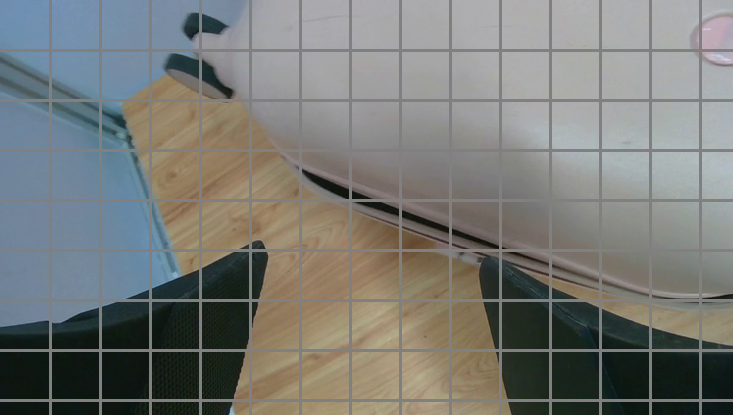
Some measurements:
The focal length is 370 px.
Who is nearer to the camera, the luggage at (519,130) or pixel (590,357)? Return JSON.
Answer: {"value": "pixel (590,357)"}
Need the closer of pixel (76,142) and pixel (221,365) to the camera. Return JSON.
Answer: {"value": "pixel (221,365)"}
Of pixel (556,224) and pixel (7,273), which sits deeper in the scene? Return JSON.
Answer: {"value": "pixel (7,273)"}
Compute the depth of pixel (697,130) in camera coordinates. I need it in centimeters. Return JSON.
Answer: {"value_cm": 17.1}
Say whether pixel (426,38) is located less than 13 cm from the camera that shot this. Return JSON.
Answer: {"value": false}
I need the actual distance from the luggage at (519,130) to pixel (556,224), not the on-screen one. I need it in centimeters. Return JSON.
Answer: {"value_cm": 5.6}
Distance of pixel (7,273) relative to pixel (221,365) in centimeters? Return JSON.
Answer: {"value_cm": 35.5}
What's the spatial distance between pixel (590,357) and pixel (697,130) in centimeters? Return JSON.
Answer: {"value_cm": 16.0}
